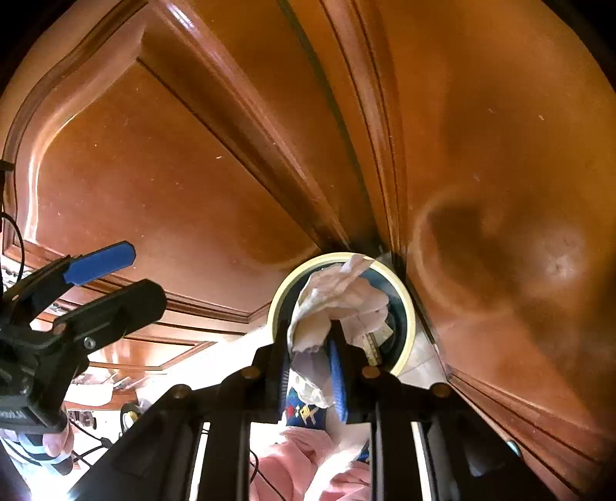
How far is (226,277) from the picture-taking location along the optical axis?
328 mm

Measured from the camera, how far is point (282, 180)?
0.211 m

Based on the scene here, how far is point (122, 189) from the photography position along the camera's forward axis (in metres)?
0.137

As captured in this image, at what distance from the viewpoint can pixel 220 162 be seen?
0.167 metres

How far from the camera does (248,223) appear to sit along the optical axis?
0.248 metres

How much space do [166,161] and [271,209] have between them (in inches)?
4.81

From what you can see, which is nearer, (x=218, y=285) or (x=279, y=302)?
(x=218, y=285)

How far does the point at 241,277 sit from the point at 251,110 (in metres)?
0.252

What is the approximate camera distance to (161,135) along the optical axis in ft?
0.396

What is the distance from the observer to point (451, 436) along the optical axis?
1.70 inches

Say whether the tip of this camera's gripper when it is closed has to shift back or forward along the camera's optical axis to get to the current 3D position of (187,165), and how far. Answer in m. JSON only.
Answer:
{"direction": "forward", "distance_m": 0.024}

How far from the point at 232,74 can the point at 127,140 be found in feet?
0.270

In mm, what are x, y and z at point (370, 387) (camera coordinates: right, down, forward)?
(21, 42, 70)

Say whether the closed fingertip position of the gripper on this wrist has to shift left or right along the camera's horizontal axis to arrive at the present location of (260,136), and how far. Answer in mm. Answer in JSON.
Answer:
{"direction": "left", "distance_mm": 38}

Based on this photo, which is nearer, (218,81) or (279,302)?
(218,81)

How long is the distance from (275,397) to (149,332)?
1.305ft

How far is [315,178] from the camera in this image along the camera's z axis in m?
0.224

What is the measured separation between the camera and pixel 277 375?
0.081 meters

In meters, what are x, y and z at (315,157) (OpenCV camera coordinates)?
(0.006, -0.095, 0.198)

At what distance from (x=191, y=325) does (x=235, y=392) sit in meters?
0.406

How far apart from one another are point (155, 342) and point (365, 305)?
0.455 meters

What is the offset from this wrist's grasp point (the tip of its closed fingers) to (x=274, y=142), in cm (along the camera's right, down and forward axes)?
(-2.8, -13.3, 4.0)

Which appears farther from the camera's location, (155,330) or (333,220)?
(155,330)

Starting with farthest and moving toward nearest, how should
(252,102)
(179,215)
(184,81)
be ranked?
1. (179,215)
2. (252,102)
3. (184,81)

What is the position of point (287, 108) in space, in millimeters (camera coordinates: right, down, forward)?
(-15, -113, 145)

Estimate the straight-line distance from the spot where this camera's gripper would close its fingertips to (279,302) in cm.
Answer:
26.2

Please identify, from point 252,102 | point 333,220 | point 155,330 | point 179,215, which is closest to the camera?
point 252,102
